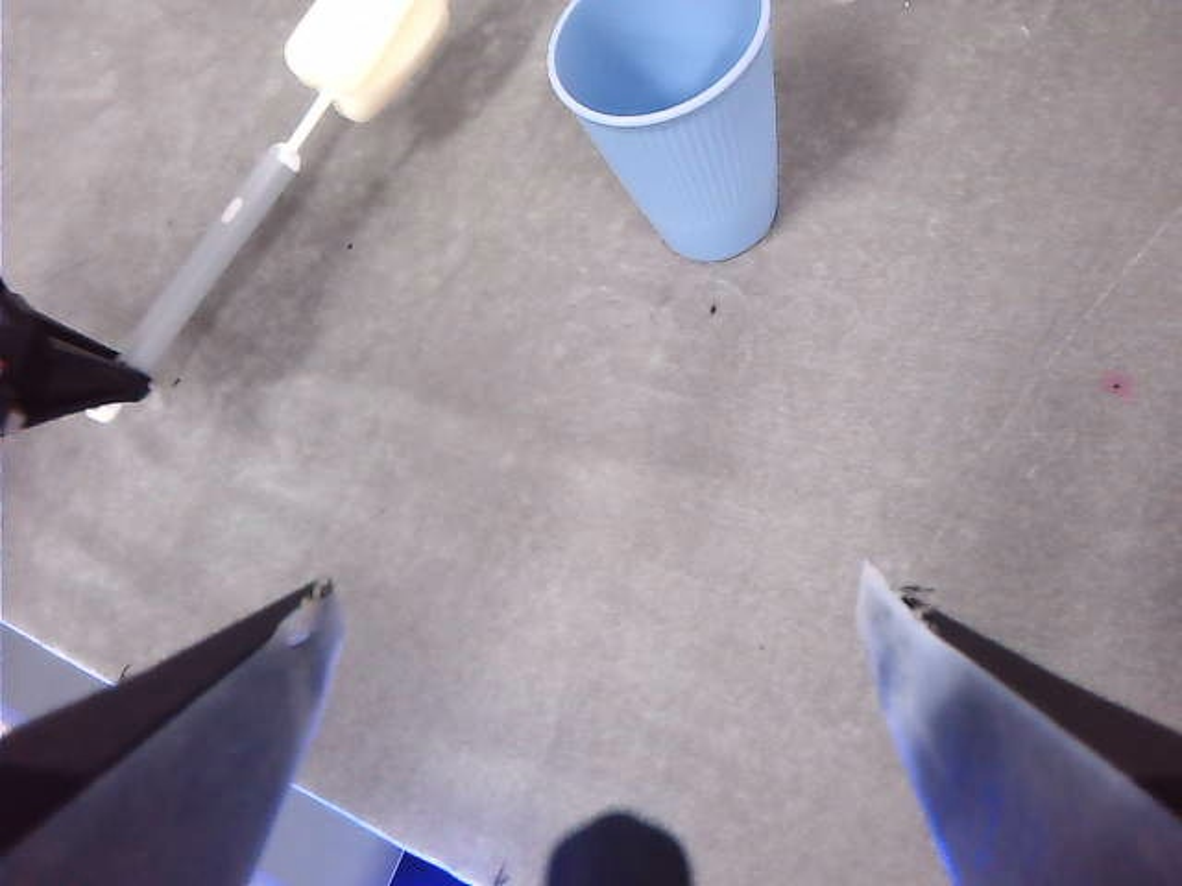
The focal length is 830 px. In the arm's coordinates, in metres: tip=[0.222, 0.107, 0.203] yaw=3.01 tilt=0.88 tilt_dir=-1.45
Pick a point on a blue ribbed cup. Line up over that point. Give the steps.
Blue ribbed cup: pixel (667, 82)
Where the gripper would land: (757, 748)
Gap right in the image ≈ -0.008 m
Gap up in the image ≈ 0.260 m
Image right, in the arm's axes = (cos(yaw), sin(yaw)) = (cos(3.01), sin(3.01)) = (-0.991, 0.131)
Image up, in the arm's axes = (-sin(yaw), cos(yaw)) = (-0.131, -0.991)
Move = gap right × image right + gap up × image up = -0.008 × (-0.991, 0.131) + 0.260 × (-0.131, -0.991) = (-0.026, -0.259) m
Target = tip + move = (0.222, 0.107) + (-0.026, -0.259) = (0.196, -0.152) m
Distance to move = √((-0.026)² + (-0.259)²) = 0.260 m
Lined up to begin with (within 0.02 m)? 0.260 ≥ 0.02, so no
